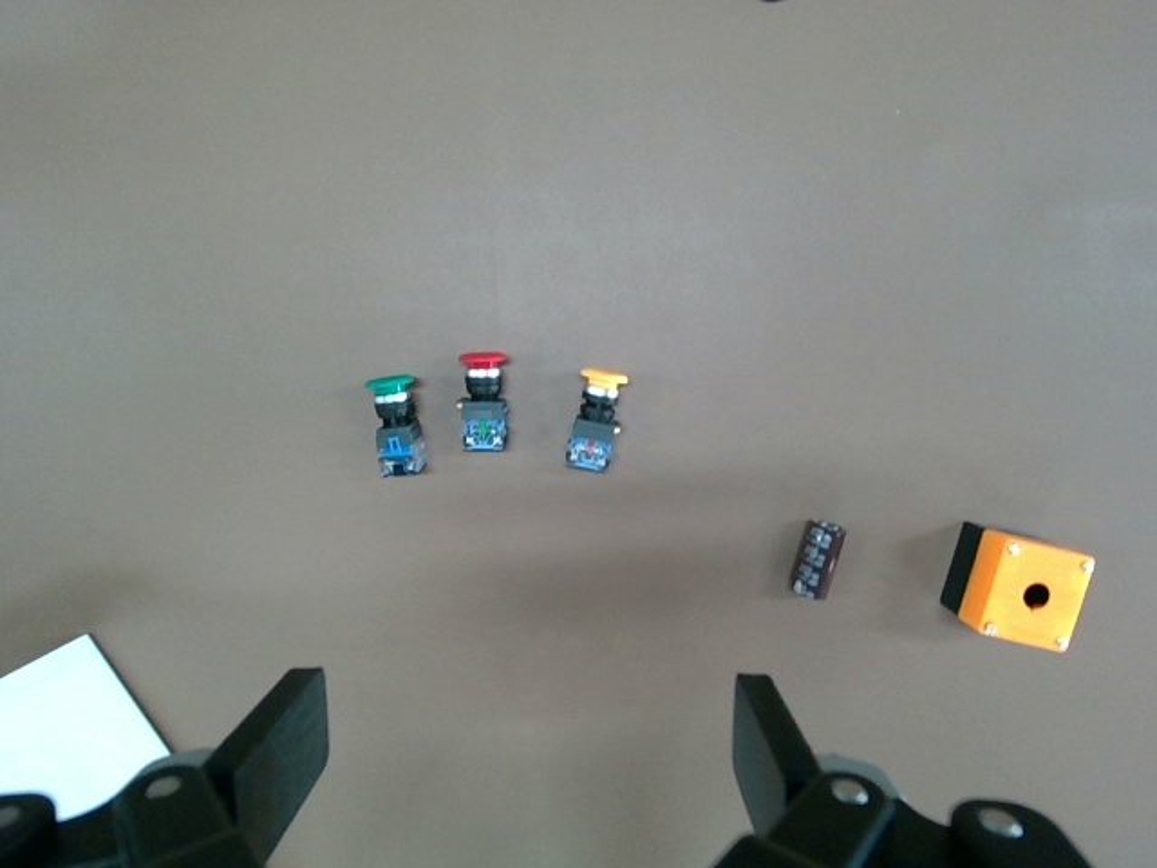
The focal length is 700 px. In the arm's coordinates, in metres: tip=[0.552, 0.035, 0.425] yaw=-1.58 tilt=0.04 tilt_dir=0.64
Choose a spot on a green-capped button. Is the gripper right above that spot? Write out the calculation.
Green-capped button: at (393, 418)
Where the gripper would land: (576, 467)
Gap right in the picture ~ -0.144 m
Gap up in the picture ~ 0.042 m
Picture right, in the arm's axes = (cos(yaw), sin(yaw)) = (cos(-1.58), sin(-1.58)) = (-0.009, -1.000)
Picture up, in the arm's axes = (-sin(yaw), cos(yaw)) = (1.000, -0.009)
Move = gap right * picture right + gap up * picture up = -0.144 * (-0.009, -1.000) + 0.042 * (1.000, -0.009) = (0.043, 0.144) m
New position = tip + move = (0.552, 0.035) + (0.043, 0.144) = (0.595, 0.179) m
Length of the move = sqrt(0.043**2 + 0.144**2) = 0.150 m
Lined up (within 0.02 m)? 0.150 >= 0.02, so no
